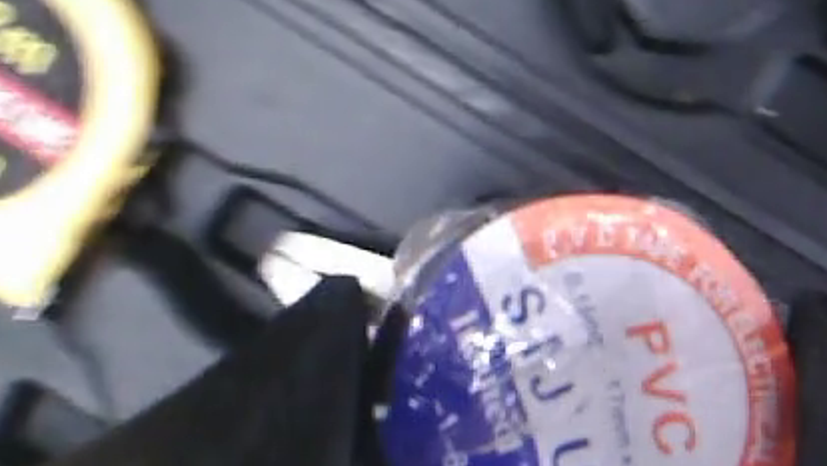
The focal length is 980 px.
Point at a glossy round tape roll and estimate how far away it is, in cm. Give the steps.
Pixel: (588, 431)
Endpoints: (382, 412), (792, 412)
Size in the image = 792 - 382 = 410 px
Real size ≈ 4.4 cm
Depth = focal length · real size / size in the image = 980 · 4.4 / 410 = 10.5 cm
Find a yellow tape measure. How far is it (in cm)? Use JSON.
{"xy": [38, 61], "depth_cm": 17.2}
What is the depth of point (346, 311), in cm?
10.4
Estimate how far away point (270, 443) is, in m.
0.079
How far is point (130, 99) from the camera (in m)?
0.174
